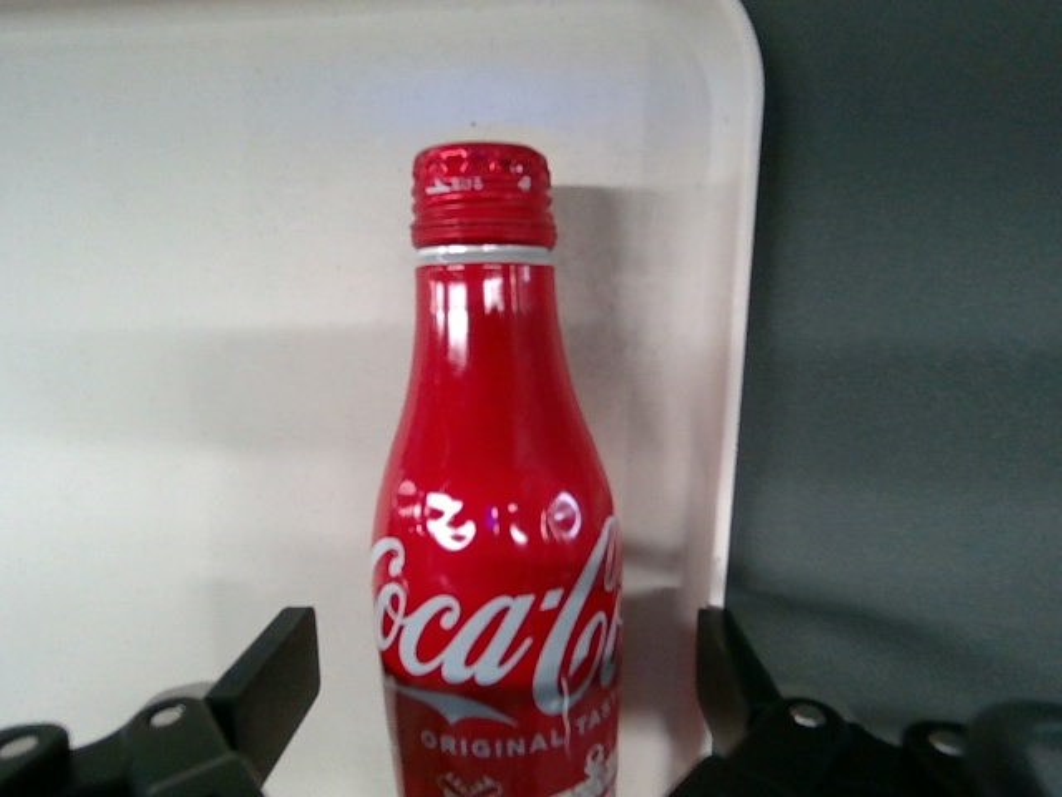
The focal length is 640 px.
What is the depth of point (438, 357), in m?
0.128
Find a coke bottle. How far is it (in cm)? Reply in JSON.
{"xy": [495, 538], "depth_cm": 12.0}
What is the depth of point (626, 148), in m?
0.157
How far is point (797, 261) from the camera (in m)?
0.154
